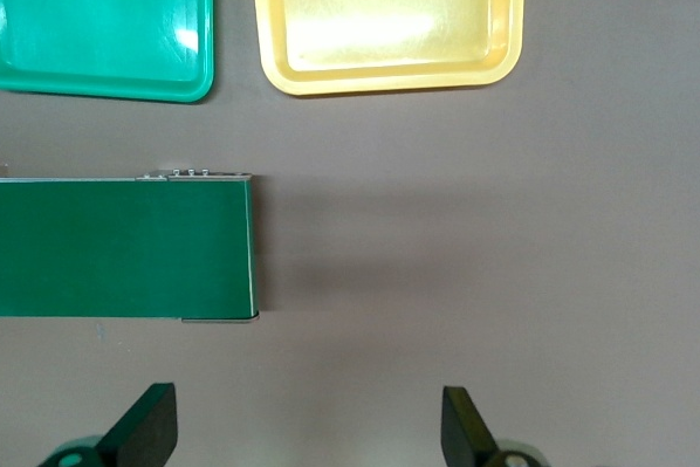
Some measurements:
Prompt: Figure out the distance from the fingertips to the long dark-green conveyor at pixel [108, 248]. A rough figure will do.
Response: about 38 cm

Prompt: How far does the yellow tray at pixel [388, 20] sit from the gripper fingertips? A rough figure will do.
Response: about 42 cm

